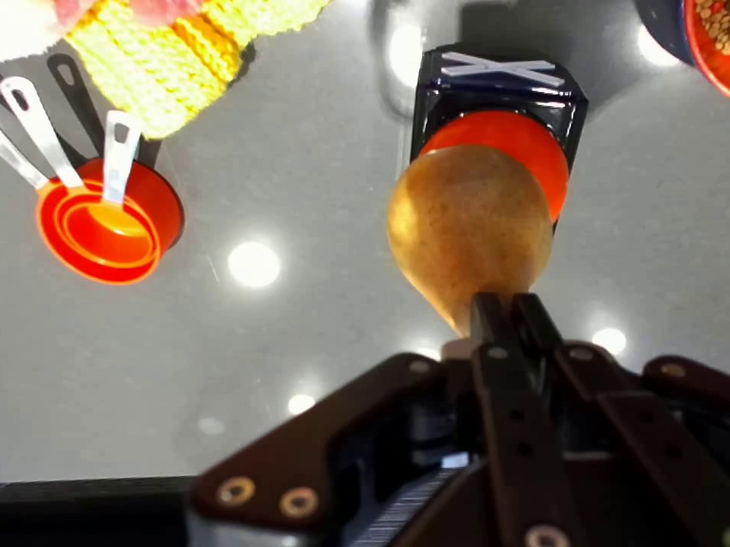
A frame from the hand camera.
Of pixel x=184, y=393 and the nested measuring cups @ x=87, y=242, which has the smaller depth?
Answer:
The nested measuring cups @ x=87, y=242.
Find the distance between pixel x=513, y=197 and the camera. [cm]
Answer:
About 18cm from the camera.
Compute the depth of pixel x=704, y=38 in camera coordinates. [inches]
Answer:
It's 13in away.
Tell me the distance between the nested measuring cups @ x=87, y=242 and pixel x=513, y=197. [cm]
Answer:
Around 37cm, point to point.
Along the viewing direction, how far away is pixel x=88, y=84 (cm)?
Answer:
Roughly 41cm from the viewpoint.
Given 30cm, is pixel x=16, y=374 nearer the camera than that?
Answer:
No.
